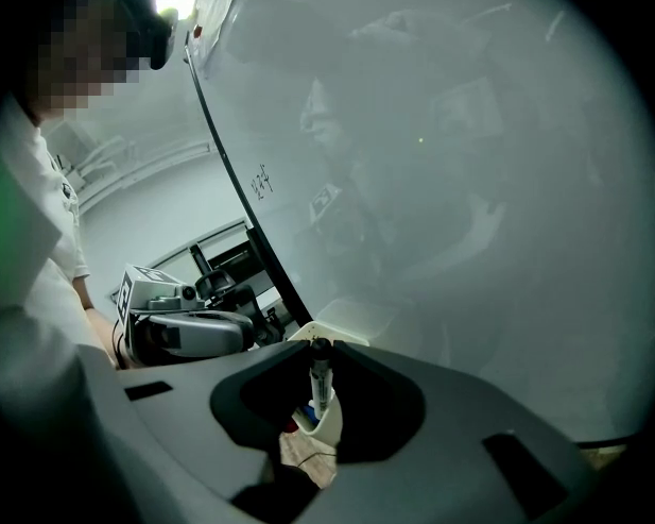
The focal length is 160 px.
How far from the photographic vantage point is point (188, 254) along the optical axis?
1707mm

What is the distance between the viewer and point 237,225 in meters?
2.115

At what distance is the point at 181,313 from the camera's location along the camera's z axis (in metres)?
0.137

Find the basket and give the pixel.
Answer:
(327,423)

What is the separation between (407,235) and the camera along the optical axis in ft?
0.259

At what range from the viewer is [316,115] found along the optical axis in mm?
75

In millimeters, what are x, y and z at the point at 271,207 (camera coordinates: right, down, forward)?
(-61, -59, 164)

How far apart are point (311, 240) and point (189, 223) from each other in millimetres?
2413

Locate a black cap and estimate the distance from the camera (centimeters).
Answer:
(321,347), 10.0 centimeters

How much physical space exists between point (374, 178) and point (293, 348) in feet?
0.348

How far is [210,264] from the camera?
189.8 centimetres

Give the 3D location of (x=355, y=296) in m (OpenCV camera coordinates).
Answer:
(0.024, 0.030, 0.138)

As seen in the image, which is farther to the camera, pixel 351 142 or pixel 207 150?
pixel 207 150

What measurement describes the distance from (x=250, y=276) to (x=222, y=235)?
711 mm

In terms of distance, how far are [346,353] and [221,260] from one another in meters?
2.416

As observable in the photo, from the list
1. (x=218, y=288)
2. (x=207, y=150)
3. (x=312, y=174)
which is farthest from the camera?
(x=207, y=150)

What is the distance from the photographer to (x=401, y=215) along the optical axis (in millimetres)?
76

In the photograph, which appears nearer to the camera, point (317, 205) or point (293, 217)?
point (317, 205)

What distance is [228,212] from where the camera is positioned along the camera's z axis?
6.487 feet
